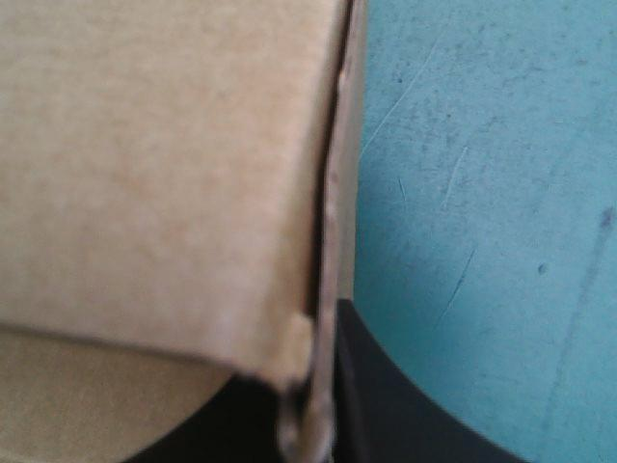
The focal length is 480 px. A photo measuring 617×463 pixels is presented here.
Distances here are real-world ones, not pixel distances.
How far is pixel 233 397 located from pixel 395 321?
175 millimetres

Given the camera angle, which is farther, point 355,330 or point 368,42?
point 368,42

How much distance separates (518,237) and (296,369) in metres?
0.181

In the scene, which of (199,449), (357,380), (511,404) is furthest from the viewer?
(511,404)

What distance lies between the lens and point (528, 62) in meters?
0.243

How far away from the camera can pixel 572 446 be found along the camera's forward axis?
22.0 cm

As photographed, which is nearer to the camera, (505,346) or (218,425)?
(218,425)

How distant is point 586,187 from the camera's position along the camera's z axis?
23.1 cm

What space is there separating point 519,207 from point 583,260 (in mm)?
37

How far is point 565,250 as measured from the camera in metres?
0.229

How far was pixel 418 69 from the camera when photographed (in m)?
0.253

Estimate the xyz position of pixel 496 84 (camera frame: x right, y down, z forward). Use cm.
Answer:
(9.6, -6.3, 24.4)

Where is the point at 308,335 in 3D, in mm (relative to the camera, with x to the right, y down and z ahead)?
(0, 26, 100)

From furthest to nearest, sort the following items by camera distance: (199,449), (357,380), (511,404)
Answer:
(511,404) > (357,380) > (199,449)

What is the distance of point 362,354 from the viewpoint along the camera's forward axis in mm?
91

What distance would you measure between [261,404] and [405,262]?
0.584 feet

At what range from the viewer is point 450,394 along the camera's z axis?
9.14 inches

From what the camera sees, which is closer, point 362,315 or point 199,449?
point 199,449

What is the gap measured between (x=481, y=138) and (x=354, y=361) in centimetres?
18.5

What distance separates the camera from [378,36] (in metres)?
0.259

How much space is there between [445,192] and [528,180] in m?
0.039

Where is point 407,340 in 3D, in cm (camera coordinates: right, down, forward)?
(5.0, 6.5, 23.9)

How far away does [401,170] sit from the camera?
9.77 inches
